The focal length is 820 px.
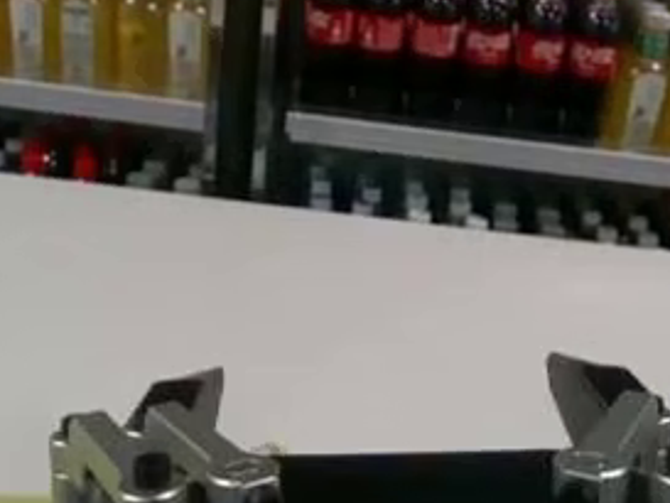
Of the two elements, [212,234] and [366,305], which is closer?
[366,305]

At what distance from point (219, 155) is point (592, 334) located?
640mm

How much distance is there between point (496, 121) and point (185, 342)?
76.4cm

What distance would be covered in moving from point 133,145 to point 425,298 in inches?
35.49

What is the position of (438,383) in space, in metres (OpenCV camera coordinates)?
(0.055, 0.070, 0.436)

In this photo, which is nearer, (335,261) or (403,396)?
(403,396)

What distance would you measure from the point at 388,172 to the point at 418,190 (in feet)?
0.261

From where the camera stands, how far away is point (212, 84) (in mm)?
997

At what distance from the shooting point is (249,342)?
45.5 centimetres

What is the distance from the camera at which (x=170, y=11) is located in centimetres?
108.2

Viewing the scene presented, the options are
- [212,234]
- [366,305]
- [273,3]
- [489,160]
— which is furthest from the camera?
[489,160]

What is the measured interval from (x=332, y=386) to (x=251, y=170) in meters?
0.664

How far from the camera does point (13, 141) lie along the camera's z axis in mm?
1299

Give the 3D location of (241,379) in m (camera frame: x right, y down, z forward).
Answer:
(-0.047, 0.065, 0.423)

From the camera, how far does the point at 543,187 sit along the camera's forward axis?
133.7 cm

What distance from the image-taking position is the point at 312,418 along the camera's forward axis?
1.311 feet

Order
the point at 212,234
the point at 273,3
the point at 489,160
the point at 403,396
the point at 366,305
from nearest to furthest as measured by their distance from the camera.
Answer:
the point at 403,396 < the point at 366,305 < the point at 212,234 < the point at 273,3 < the point at 489,160

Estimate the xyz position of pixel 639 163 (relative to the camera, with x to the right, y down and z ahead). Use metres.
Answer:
(0.410, -0.119, 1.072)

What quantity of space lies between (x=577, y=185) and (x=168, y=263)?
96.8 cm

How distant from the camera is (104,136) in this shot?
1.293 m

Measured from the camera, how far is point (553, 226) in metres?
1.227

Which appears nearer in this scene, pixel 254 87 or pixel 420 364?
pixel 420 364

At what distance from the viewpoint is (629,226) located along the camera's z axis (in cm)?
124.9
